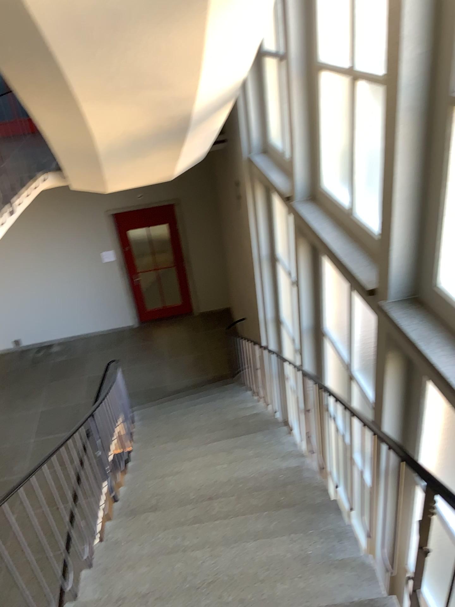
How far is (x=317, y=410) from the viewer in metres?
3.94

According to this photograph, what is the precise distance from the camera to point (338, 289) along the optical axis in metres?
4.02

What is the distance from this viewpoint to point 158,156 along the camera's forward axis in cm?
475

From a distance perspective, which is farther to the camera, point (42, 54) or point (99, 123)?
point (99, 123)

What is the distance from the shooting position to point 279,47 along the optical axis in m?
3.65

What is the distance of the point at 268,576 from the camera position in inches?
103

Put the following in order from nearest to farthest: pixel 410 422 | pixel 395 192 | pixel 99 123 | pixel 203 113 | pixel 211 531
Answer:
pixel 395 192
pixel 410 422
pixel 211 531
pixel 99 123
pixel 203 113

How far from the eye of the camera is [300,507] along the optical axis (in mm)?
3307

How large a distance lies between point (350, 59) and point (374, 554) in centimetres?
270

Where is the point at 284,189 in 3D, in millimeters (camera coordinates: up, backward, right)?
(949, -4453, 513)

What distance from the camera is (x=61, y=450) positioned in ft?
9.46

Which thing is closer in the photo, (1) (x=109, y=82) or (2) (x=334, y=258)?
(1) (x=109, y=82)

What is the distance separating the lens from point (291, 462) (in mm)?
4156

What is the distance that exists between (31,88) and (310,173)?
1999 mm

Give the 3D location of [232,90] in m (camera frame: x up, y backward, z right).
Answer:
(1.53, -3.73, 0.04)

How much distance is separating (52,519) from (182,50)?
8.42ft

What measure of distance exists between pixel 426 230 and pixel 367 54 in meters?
1.03

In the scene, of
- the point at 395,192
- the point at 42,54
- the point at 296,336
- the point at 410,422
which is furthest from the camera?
the point at 296,336

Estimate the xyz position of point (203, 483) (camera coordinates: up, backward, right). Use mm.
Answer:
(-1469, -3955, -178)

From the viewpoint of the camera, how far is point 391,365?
9.27ft

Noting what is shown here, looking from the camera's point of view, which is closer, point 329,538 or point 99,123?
point 329,538

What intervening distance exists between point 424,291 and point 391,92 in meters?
0.90

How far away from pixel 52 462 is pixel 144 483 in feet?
5.17
